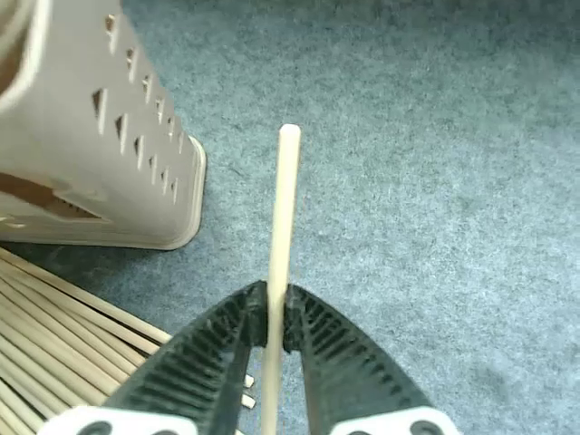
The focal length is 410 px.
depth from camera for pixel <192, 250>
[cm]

Around 24.1 cm.

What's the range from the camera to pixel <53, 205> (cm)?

Maybe 17.7 cm.

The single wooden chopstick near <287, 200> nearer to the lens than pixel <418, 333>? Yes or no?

Yes.

